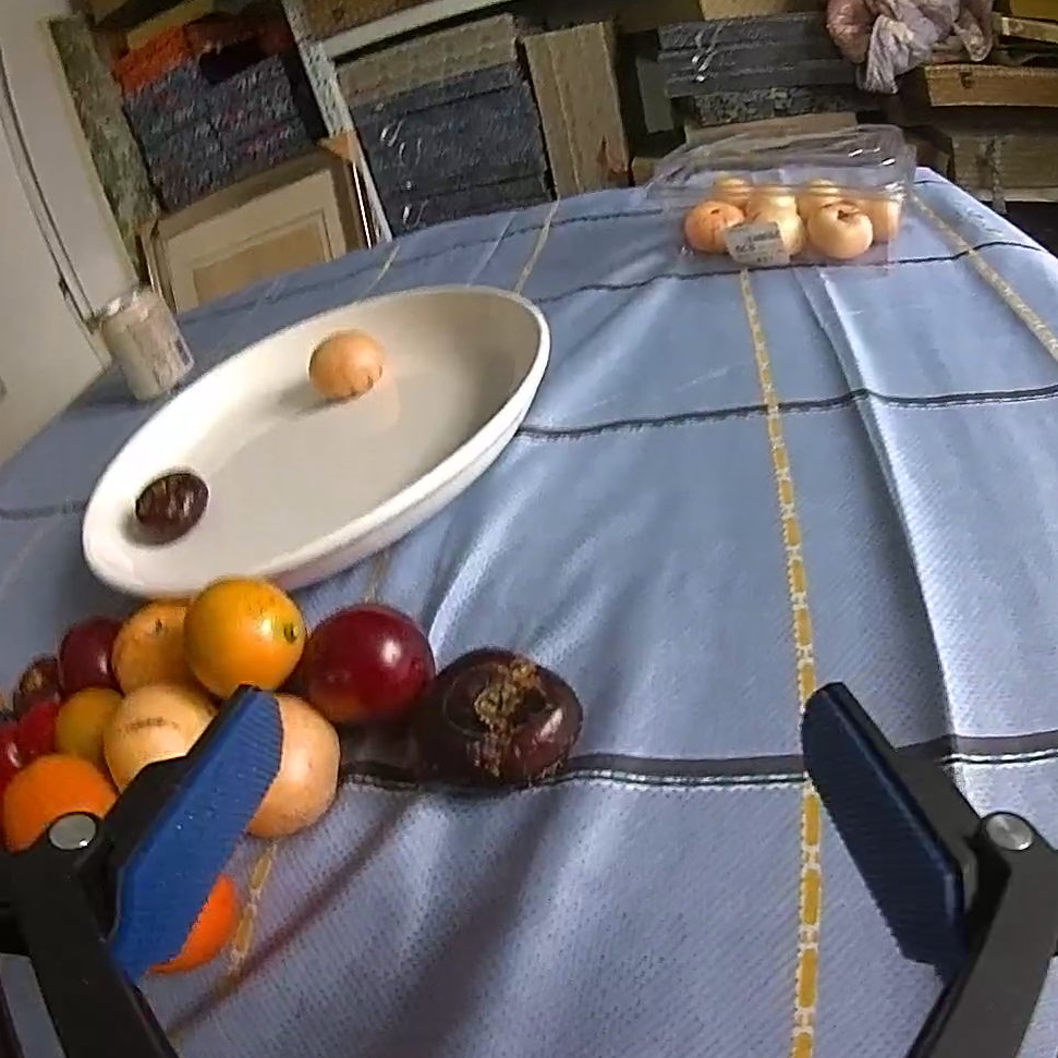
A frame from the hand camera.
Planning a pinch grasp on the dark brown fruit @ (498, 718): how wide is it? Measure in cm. 4.4 centimetres
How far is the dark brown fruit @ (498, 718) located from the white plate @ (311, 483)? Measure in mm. 182 millimetres
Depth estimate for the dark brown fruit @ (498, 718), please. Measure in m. 0.169 metres
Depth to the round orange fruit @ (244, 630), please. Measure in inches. 6.8 inches
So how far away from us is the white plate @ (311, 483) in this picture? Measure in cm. 30.7 centimetres
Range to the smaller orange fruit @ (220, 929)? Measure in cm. 13.6 centimetres
